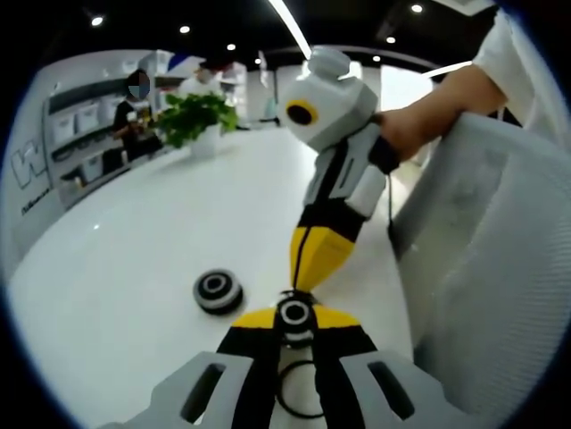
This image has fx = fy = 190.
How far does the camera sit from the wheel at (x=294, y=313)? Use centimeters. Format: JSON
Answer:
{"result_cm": 12}
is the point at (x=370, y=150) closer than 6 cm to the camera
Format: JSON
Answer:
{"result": false}
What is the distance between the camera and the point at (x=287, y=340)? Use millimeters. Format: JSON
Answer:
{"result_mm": 108}
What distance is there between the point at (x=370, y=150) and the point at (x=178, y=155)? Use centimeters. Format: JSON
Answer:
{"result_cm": 103}
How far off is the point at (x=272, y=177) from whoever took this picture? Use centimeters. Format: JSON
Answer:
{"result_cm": 42}
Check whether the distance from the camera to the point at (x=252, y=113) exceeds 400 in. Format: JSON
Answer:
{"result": false}
